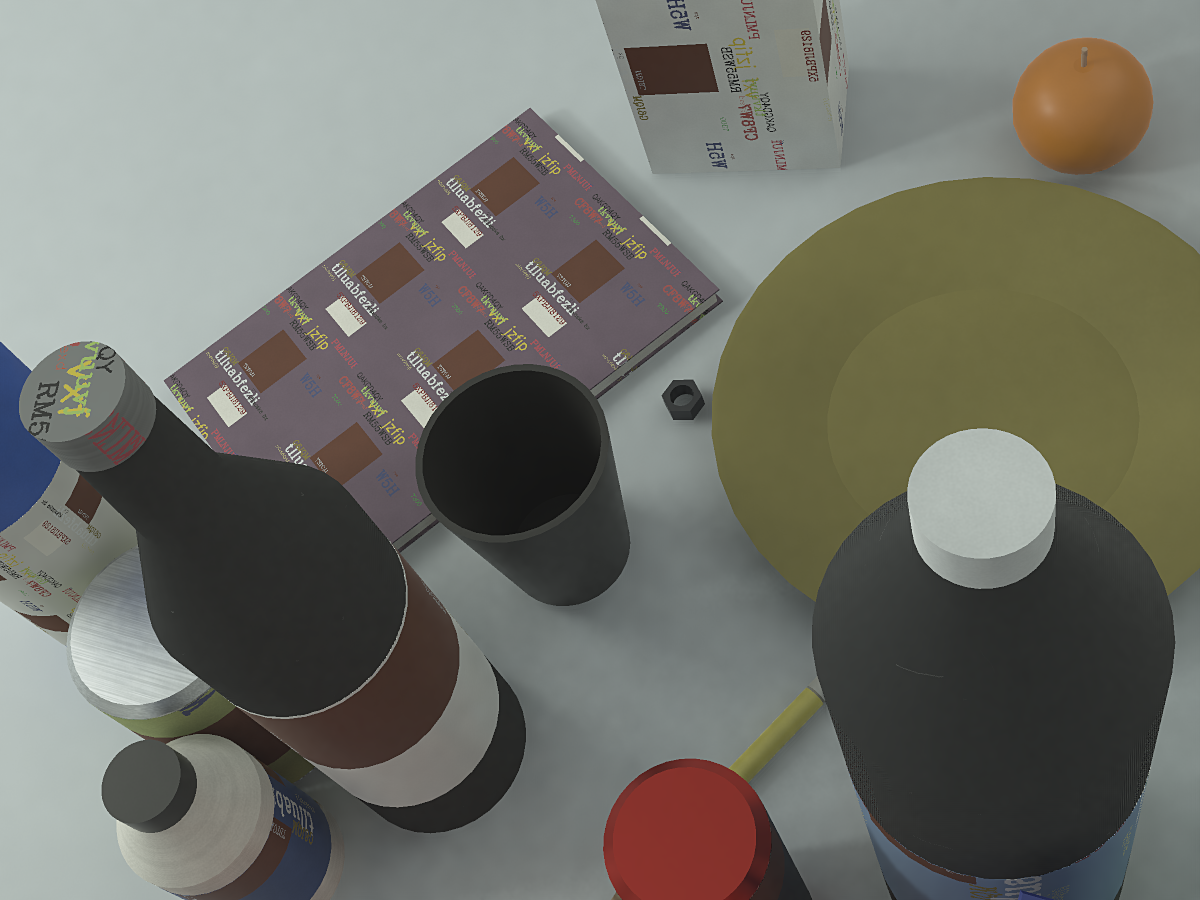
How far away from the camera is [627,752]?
649 mm

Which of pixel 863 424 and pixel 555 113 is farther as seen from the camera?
pixel 555 113

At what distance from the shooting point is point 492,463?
0.67 m

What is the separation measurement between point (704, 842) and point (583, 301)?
1.055 feet

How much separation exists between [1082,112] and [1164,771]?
279 millimetres

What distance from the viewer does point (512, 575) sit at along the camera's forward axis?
0.65 metres

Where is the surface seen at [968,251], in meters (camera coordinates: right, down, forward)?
(0.164, -0.089, 0.710)

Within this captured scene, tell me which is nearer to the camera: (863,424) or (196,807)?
(196,807)

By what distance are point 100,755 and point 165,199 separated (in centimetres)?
30.7

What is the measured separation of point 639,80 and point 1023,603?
434 mm

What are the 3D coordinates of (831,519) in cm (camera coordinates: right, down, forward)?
(9.7, 2.9, 66.6)

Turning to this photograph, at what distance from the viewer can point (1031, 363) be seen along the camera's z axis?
0.68m

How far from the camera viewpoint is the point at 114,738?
707 millimetres

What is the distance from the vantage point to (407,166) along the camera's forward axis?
32.43 inches

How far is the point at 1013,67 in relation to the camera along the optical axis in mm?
764

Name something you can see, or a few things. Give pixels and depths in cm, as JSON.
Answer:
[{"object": "bottle", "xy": [219, 823], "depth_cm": 57.2}, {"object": "plate", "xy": [962, 348], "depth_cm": 69.5}]

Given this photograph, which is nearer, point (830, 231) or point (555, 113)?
point (830, 231)

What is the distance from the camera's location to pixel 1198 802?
23.20 inches
